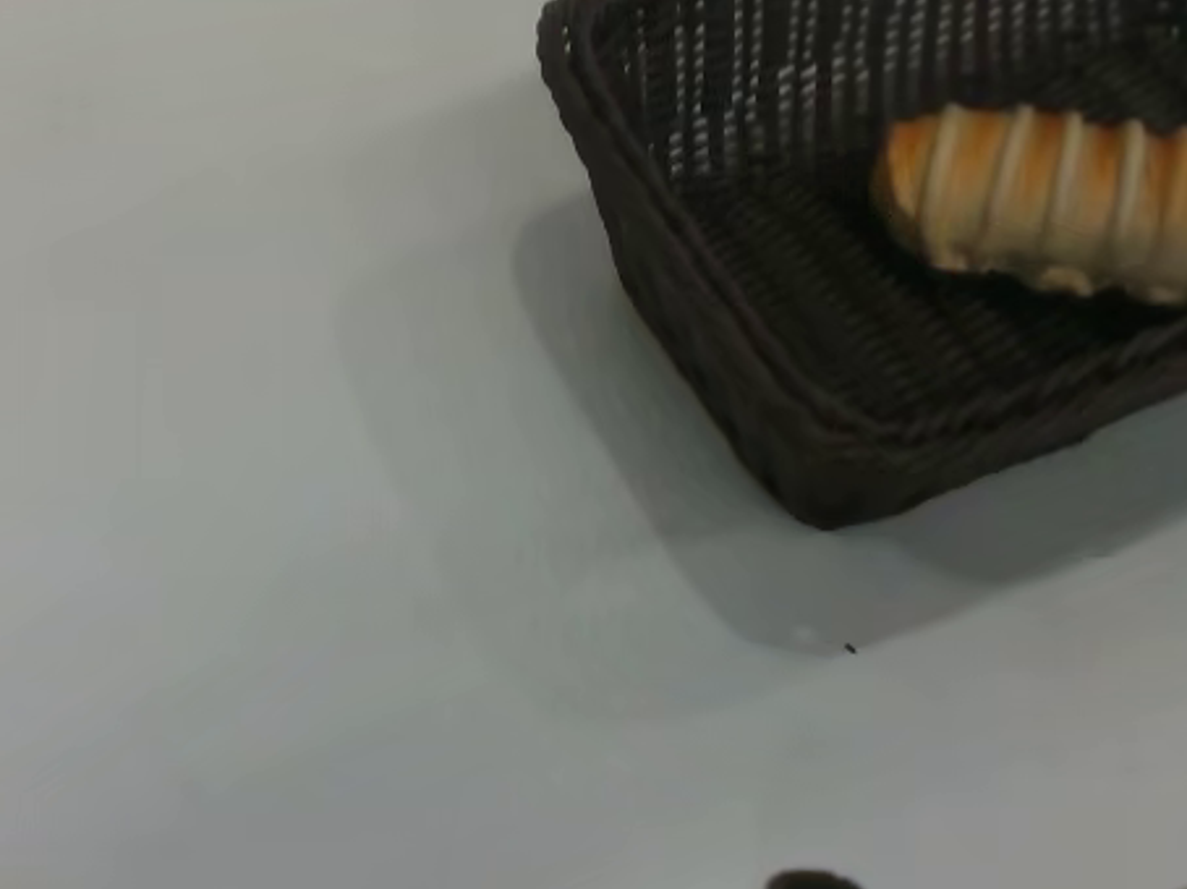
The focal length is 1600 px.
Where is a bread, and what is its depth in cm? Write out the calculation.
Position in the image: (1052, 200)
Endpoints: (1093, 290), (1114, 127)
Apparent size = √((1114 − 1093)² + (290 − 127)²) = 164 px
True size ≈ 5.0 cm
Distance = focal length × true size ÷ apparent size = 1600 × 5.0 ÷ 164 = 48.8 cm
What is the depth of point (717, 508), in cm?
50.7
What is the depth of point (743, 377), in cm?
40.5
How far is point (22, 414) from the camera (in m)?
0.536
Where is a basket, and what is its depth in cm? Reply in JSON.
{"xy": [871, 380], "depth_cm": 51.0}
